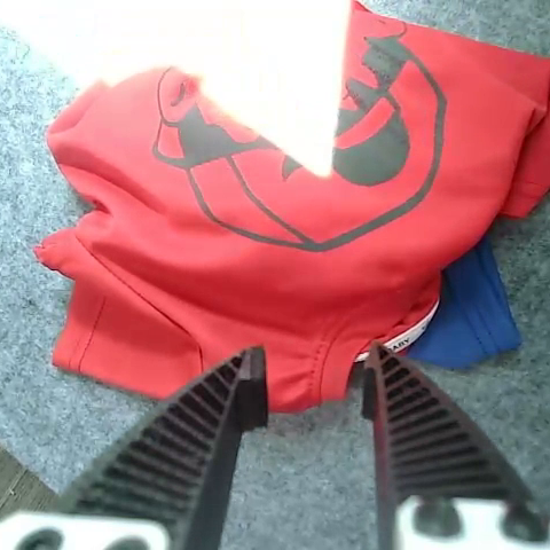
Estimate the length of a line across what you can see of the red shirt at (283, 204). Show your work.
Actual span ~ 20.2 cm
Endpoints: (69, 180), (486, 227)
Apparent span = sqrt((486 - 69)**2 + (227 - 180)**2) = 420 px
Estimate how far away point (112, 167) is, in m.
0.25
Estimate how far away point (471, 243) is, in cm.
21.8
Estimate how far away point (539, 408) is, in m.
0.26
